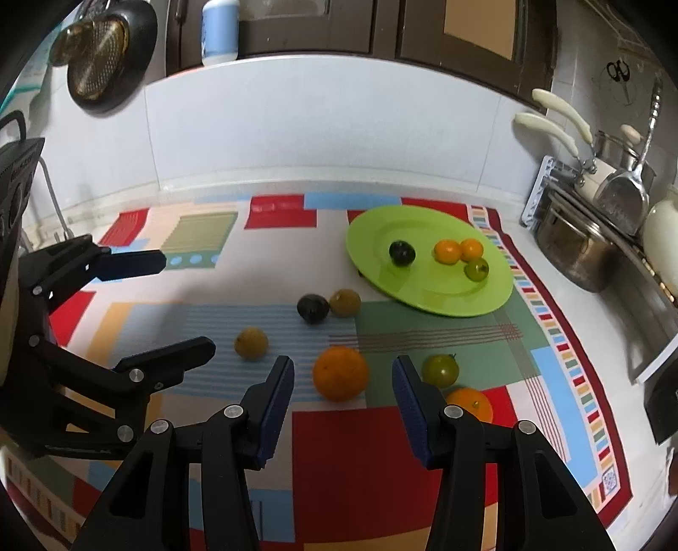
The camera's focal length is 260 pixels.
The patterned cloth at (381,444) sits 16.3 cm from the camera.
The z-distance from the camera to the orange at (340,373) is 16.9 cm.
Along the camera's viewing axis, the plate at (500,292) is 26.4 cm out.
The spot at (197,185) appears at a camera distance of 37.4 cm.
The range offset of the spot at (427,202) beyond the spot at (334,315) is 16.5 cm.
